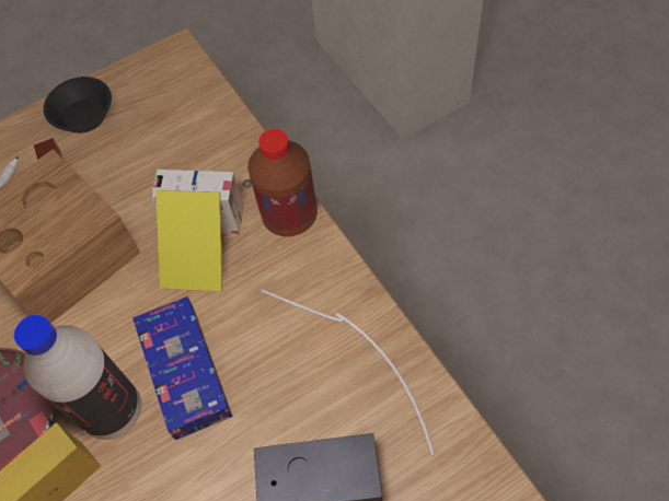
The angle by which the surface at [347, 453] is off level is 0°.
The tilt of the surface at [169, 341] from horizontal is 0°.
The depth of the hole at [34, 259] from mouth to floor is 0.010 m.
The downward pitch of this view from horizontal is 60°.
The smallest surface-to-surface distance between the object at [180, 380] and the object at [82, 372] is 0.020 m.
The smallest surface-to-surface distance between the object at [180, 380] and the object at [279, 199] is 0.123 m.
